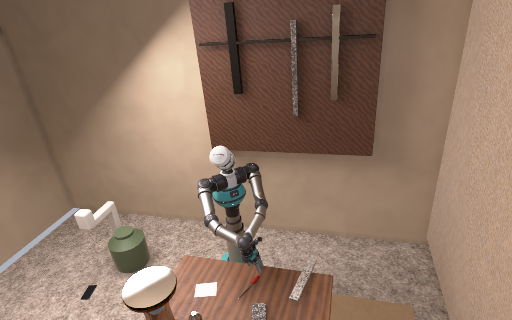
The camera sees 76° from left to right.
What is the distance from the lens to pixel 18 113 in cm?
351.4

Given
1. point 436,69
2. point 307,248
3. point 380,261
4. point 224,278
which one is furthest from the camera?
point 307,248

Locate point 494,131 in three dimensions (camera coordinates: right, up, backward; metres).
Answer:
(1.227, 0.147, -1.695)

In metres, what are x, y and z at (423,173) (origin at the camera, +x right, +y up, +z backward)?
(1.454, -0.117, -2.860)

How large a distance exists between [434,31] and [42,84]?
12.194 ft

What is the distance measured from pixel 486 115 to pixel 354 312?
1712 millimetres

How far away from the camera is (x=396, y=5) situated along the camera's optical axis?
234.3cm

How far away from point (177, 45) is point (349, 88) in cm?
152.8

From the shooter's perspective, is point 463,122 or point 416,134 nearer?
point 463,122

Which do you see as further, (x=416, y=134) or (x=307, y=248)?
(x=307, y=248)

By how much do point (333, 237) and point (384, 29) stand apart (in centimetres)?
200.5

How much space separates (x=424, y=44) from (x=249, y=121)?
1471 millimetres

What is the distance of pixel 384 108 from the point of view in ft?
8.833

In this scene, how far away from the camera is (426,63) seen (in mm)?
2463

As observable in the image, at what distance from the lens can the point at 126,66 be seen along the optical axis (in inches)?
123.23

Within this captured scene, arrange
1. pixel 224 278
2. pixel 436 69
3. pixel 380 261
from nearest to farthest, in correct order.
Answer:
pixel 224 278
pixel 436 69
pixel 380 261

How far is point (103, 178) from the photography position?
390.0 centimetres

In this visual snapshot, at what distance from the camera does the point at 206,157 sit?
337.6cm

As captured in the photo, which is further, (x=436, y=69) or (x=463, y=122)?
(x=436, y=69)

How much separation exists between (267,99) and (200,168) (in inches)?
44.84

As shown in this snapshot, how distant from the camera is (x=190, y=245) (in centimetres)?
345.1

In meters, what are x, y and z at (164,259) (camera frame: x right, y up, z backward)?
(-0.915, -0.995, -3.296)

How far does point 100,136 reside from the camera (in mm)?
3613
